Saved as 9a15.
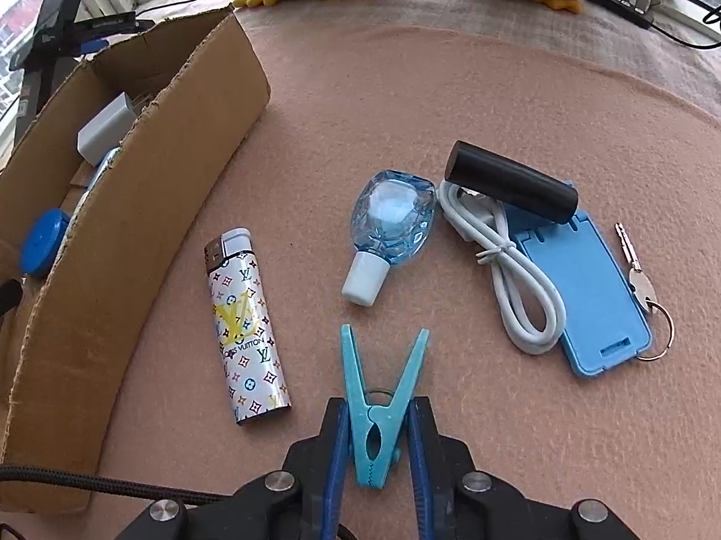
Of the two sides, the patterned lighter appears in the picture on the left.
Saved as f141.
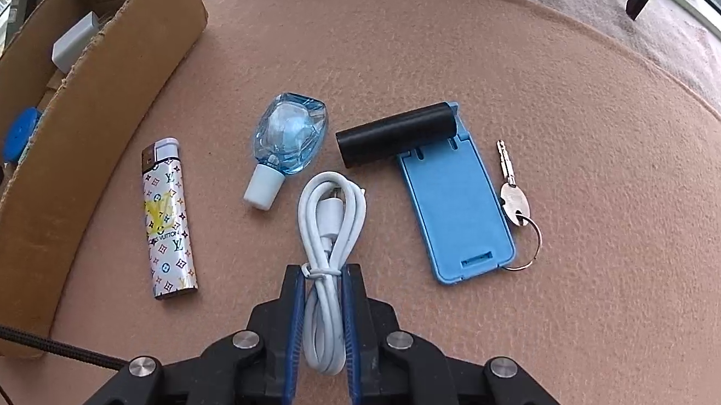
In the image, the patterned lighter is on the left.
